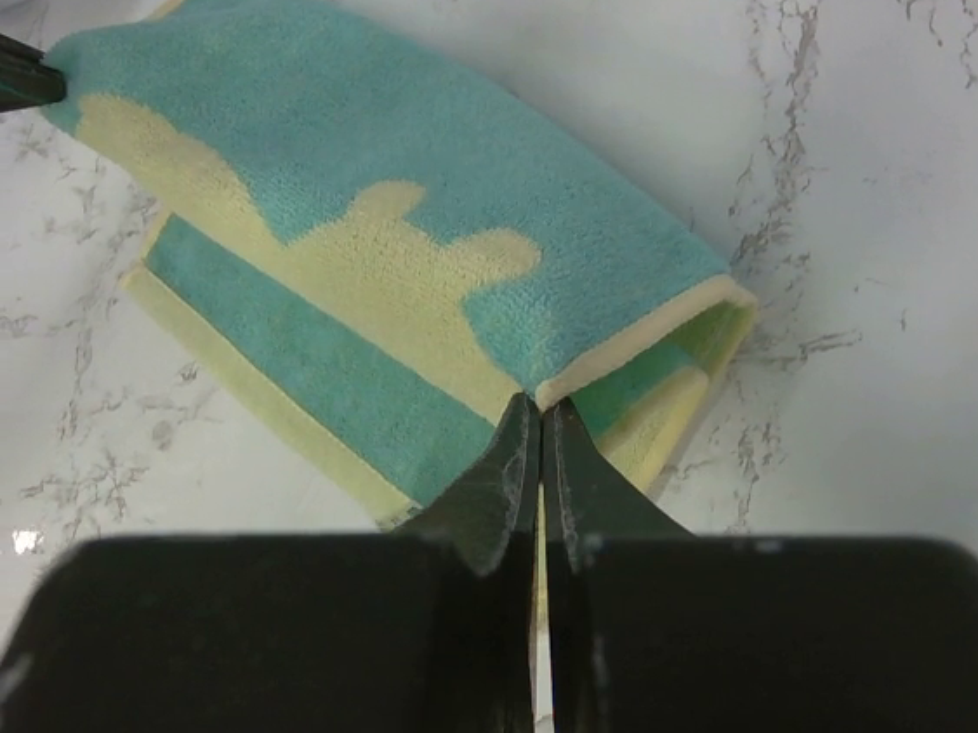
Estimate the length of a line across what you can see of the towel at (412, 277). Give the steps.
Real span ≈ 24.0 cm
Opposite edges: (101, 28), (657, 473)
Span in the image = sqrt((657 - 101)^2 + (473 - 28)^2) = 712 px
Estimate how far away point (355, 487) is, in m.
0.266
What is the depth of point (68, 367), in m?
0.328
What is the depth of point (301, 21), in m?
0.245
